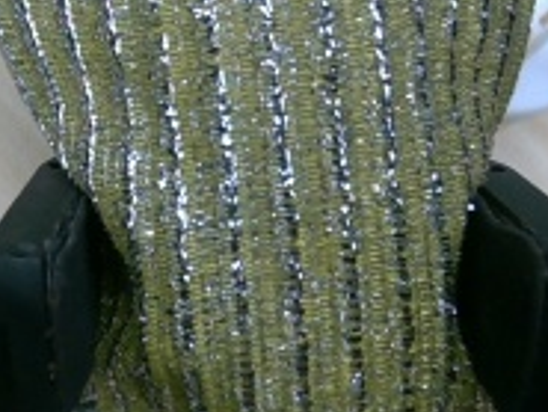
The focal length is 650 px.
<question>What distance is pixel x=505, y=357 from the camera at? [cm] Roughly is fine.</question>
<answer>8 centimeters.</answer>
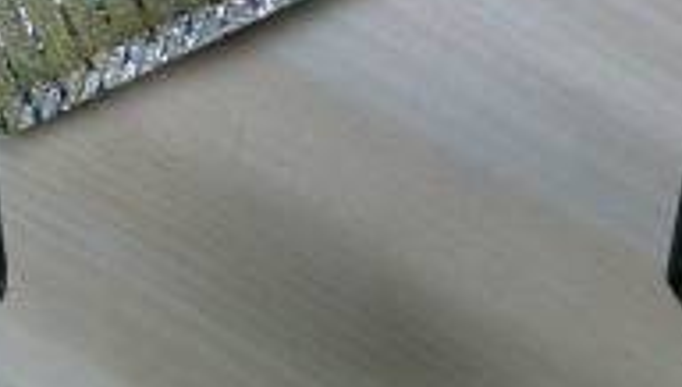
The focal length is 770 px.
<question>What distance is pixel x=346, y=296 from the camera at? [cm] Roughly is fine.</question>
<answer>14 centimeters.</answer>
